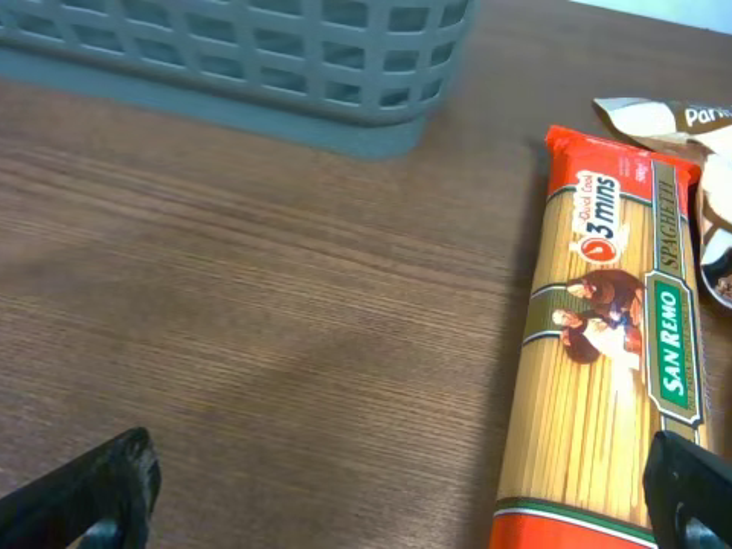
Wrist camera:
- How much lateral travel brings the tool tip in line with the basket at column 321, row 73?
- 0.046 m left
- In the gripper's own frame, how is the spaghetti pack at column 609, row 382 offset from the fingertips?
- 0.085 m right, 0.055 m down, 0.096 m forward
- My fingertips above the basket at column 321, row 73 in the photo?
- no
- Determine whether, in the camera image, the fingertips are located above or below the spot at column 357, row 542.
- above
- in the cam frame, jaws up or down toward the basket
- up
